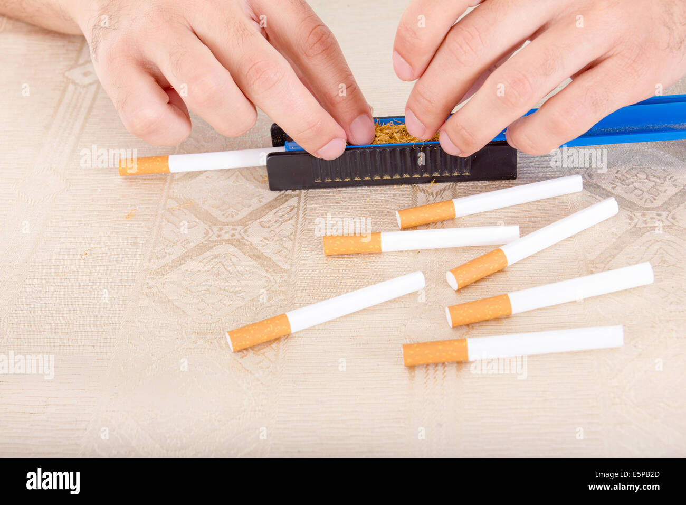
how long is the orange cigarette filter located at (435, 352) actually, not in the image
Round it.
Around 0.02 meters.

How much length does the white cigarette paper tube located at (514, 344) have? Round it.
Around 0.07 meters.

